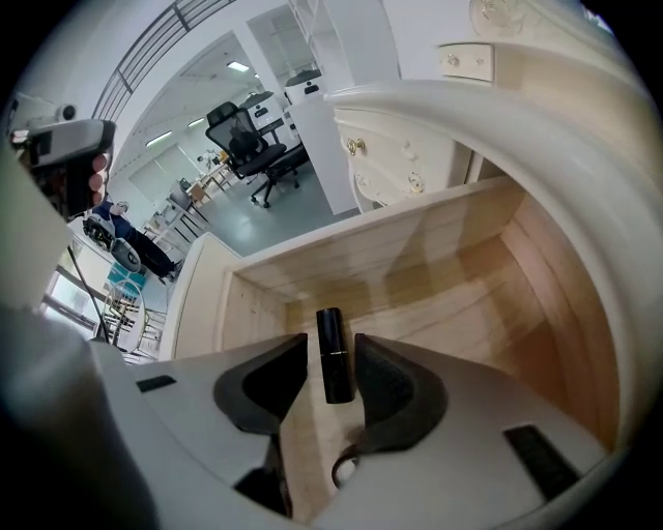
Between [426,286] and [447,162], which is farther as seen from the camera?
[426,286]

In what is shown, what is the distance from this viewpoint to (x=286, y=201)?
1.546 metres

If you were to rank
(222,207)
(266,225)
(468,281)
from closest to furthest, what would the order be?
(468,281) < (266,225) < (222,207)

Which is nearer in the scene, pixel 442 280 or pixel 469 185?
pixel 469 185

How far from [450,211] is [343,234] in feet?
0.237

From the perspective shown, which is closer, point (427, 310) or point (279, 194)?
point (427, 310)

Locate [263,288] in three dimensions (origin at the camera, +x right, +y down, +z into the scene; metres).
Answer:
(-0.056, 0.022, 0.122)

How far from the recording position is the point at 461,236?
0.355ft

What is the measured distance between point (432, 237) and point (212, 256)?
0.522 feet

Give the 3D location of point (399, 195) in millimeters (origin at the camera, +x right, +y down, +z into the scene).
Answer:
(94, -94, 203)

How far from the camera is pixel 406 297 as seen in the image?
0.404ft

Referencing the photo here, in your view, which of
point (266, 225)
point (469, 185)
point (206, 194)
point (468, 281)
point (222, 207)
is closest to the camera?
point (469, 185)

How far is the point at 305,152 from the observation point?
184.6 centimetres

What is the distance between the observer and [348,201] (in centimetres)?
110.2

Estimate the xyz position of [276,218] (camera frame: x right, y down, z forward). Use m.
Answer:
(-0.548, -0.416, 1.452)

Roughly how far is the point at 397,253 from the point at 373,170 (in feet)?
0.698

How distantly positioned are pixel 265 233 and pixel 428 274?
1.480m

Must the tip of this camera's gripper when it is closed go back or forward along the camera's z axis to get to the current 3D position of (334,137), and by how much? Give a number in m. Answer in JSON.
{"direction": "forward", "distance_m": 0.607}

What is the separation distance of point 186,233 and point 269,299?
3.330 meters

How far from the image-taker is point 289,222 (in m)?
1.350

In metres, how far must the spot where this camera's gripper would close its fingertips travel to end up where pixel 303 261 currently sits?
0.055

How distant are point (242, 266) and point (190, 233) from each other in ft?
10.460

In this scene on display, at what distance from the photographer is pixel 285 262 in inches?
4.07

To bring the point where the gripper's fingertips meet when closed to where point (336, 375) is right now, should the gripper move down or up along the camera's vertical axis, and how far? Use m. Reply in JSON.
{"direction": "down", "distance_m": 0.026}

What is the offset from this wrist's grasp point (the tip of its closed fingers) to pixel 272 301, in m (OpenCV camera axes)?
(-0.046, -0.018, 0.026)

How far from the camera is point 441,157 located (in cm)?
9.2

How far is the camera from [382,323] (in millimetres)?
119
